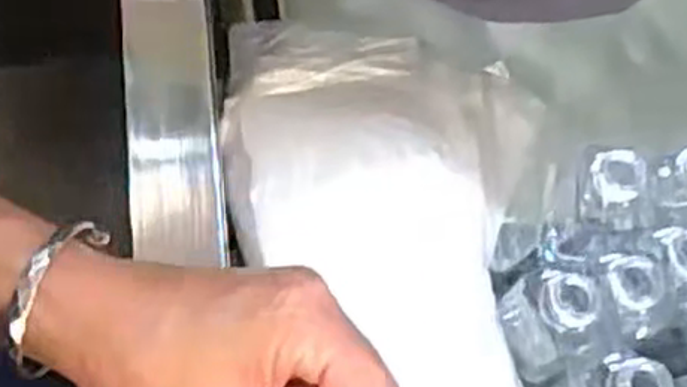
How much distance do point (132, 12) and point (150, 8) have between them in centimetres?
1.8

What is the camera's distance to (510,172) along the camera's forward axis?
453 millimetres

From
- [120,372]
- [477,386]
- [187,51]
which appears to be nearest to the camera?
[120,372]

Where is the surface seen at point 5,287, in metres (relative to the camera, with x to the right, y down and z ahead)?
(-0.105, 0.029, 0.311)

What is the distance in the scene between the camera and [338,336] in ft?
1.02

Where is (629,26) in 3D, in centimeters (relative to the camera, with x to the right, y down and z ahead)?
(13.1, -7.7, 48.4)

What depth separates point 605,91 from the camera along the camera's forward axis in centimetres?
46.8

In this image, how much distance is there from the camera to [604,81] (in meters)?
0.47

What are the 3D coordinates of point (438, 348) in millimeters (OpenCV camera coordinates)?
(38, 62, 414)

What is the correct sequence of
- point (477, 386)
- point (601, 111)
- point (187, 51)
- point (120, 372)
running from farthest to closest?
point (187, 51)
point (601, 111)
point (477, 386)
point (120, 372)

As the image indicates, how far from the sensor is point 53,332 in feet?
1.02

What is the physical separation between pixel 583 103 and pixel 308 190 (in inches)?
5.38

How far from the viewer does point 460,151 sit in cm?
42.2

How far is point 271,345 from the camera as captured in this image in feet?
1.00

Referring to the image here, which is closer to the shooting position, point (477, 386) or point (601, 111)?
point (477, 386)

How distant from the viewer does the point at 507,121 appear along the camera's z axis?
45.8 centimetres

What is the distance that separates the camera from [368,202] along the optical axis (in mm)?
408

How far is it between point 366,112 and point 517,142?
0.261 ft

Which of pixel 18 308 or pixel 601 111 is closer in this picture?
pixel 18 308

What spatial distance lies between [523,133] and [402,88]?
0.218ft

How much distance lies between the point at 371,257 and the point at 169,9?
1.710ft

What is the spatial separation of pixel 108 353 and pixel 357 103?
16.4 centimetres

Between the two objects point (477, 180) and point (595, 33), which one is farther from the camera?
point (595, 33)
